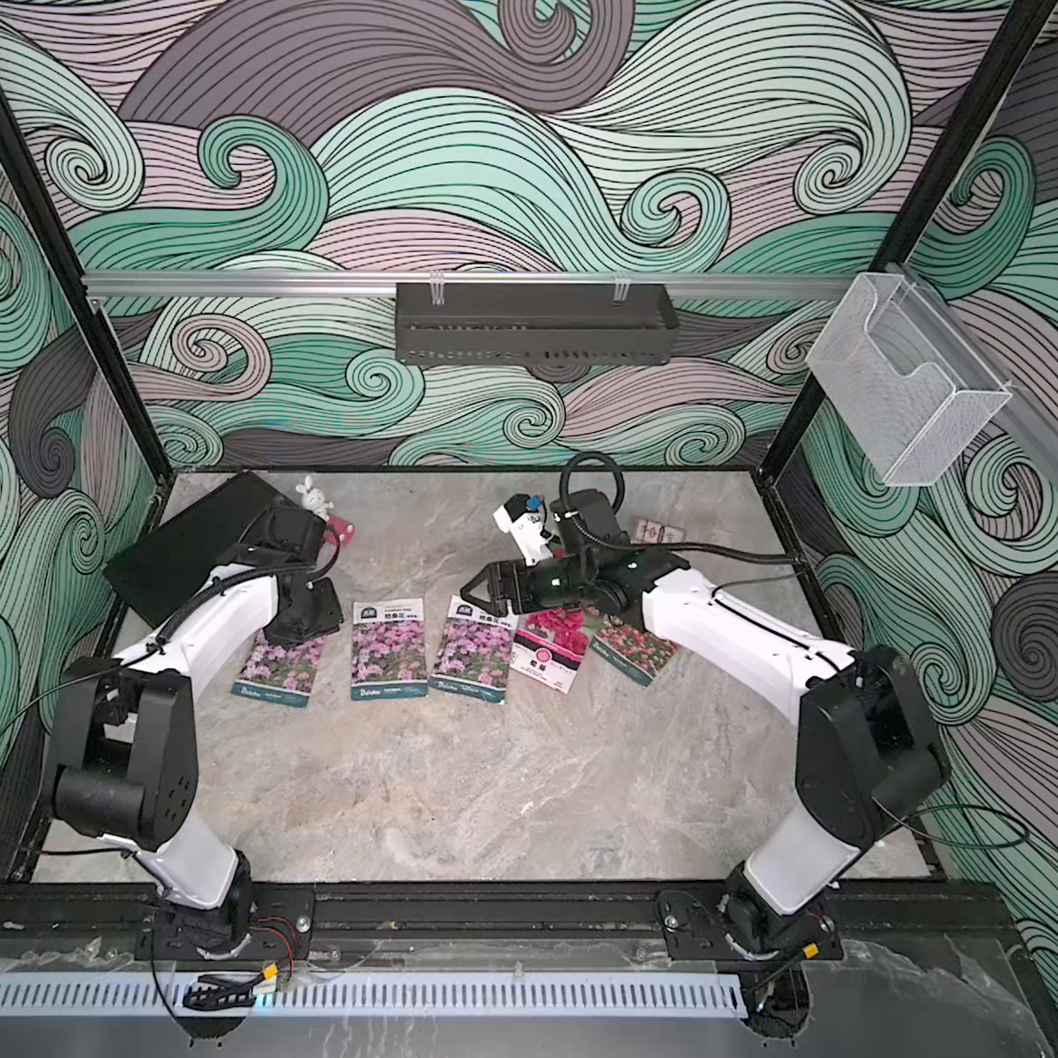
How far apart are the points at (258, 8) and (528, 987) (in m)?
1.153
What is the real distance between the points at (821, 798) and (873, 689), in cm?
9.5
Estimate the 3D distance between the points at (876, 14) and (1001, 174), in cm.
24.2
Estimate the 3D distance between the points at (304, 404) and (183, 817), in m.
0.814
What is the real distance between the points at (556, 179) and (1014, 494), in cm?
68.4
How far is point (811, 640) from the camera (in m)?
0.514
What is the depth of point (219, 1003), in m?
0.729
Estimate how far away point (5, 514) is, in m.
0.830
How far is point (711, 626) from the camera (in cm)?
56.2
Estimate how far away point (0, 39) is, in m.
0.743
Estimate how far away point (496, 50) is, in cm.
75.9
